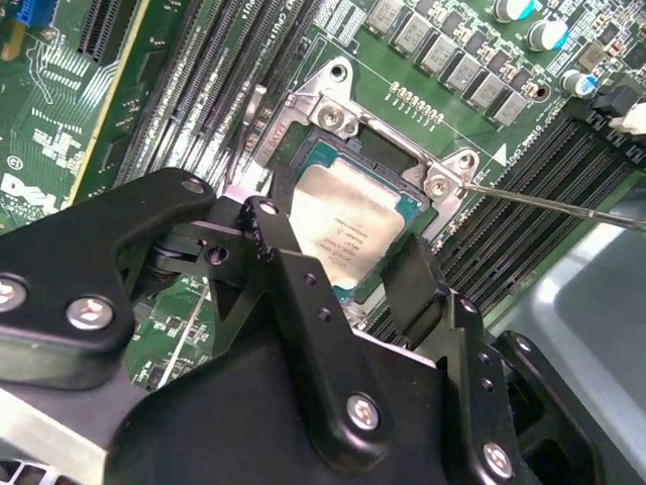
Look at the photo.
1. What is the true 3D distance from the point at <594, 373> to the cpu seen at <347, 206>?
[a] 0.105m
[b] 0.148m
a
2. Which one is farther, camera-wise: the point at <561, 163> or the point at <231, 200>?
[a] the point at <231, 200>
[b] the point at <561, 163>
b
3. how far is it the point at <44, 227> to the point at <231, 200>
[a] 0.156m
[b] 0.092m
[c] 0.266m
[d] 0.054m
d
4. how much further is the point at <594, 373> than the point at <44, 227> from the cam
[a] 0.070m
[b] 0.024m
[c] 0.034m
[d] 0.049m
a
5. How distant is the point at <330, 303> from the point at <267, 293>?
0.016m
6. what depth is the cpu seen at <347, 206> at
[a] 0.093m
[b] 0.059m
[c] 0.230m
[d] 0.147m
d
